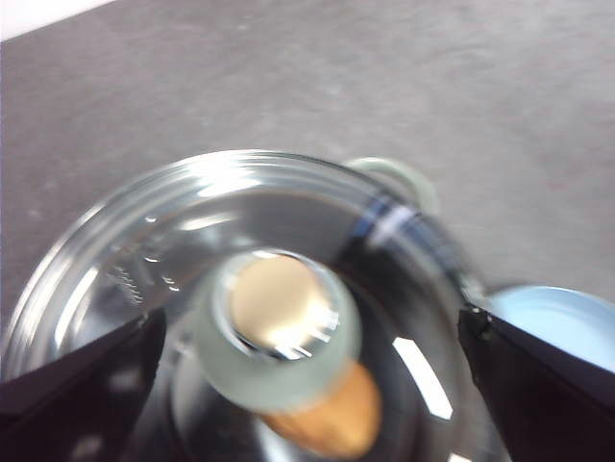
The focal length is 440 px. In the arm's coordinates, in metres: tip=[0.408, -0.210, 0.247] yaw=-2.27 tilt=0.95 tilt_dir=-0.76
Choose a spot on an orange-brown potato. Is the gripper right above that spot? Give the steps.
Orange-brown potato: pixel (331, 423)
Spot straight below the gripper: (302, 379)
Gap right in the image ≈ 0.019 m
Gap up in the image ≈ -0.005 m
Image right, in the arm's axes = (cos(yaw), sin(yaw)) = (cos(-2.27), sin(-2.27)) = (-0.644, -0.765)
Image up, in the arm's axes = (-sin(yaw), cos(yaw)) = (0.765, -0.644)
Move = gap right * image right + gap up * image up = 0.019 * (-0.644, -0.765) + (-0.005) * (0.765, -0.644) = (-0.016, -0.011) m
Goal = tip + move = (0.408, -0.210) + (-0.016, -0.011) = (0.392, -0.221) m
Distance to move = sqrt((-0.016)^2 + (-0.011)^2) = 0.019 m
Lined up (within 0.02 m)? 0.019 < 0.02, so yes
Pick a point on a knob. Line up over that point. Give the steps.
Knob: pixel (280, 323)
Spot straight below the gripper: (302, 379)
Gap right in the image ≈ -0.011 m
Gap up in the image ≈ 0.014 m
Image right, in the arm's axes = (cos(yaw), sin(yaw)) = (cos(-2.27), sin(-2.27)) = (-0.644, -0.765)
Image up, in the arm's axes = (-sin(yaw), cos(yaw)) = (0.765, -0.644)
Move = gap right * image right + gap up * image up = -0.011 * (-0.644, -0.765) + 0.014 * (0.765, -0.644) = (0.018, -0.001) m
Goal = tip + move = (0.408, -0.210) + (0.018, -0.001) = (0.426, -0.211) m
Distance to move = sqrt(0.018^2 + (-0.001)^2) = 0.018 m
Lined up before moving (within 0.02 m)? 0.018 < 0.02, so yes
